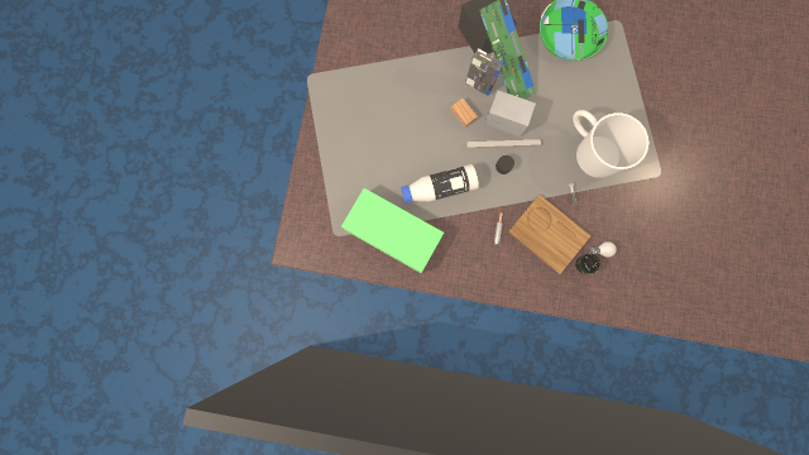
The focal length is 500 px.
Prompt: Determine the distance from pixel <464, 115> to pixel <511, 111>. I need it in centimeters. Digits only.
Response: 8.1

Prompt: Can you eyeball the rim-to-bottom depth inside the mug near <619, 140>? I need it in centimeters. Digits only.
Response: 8.3

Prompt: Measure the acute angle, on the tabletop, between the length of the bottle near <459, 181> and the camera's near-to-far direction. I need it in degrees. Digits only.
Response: 73

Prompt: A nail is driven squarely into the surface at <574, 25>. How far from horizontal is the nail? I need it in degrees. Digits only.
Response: 90

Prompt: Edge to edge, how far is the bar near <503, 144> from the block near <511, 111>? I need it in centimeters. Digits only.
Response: 0.9

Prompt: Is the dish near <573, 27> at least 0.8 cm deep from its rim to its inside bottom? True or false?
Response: True.

